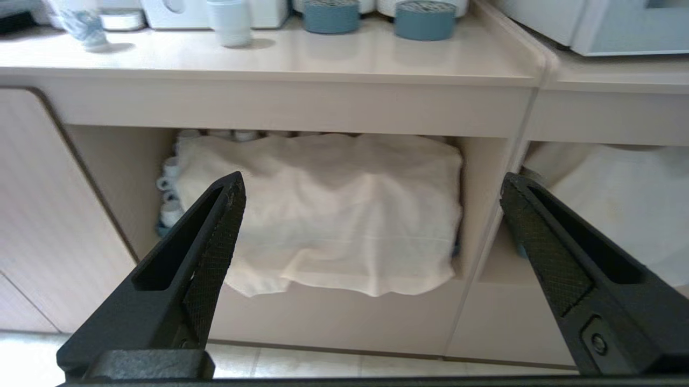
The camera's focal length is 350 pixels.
Relative to the camera, is the spot at (371, 158) nearer than the spot at (572, 48)? No
Of the spot at (322, 80) and the spot at (248, 343), is the latter farther from the camera? Yes
How far into the scene is the spot at (602, 126), counting from the camera? In centimeters, please. Answer in a sentence. Seen from the camera, the spot at (602, 126) lies at a depth of 55.9 cm.
am i right that the spot at (549, 174) is further from camera than the spot at (387, 92) Yes
Next, the distance between the spot at (572, 48) and the spot at (371, 158). In centimeters, please. Answer in a sentence. The distance of the spot at (572, 48) from the spot at (371, 158) is about 44.7 cm.
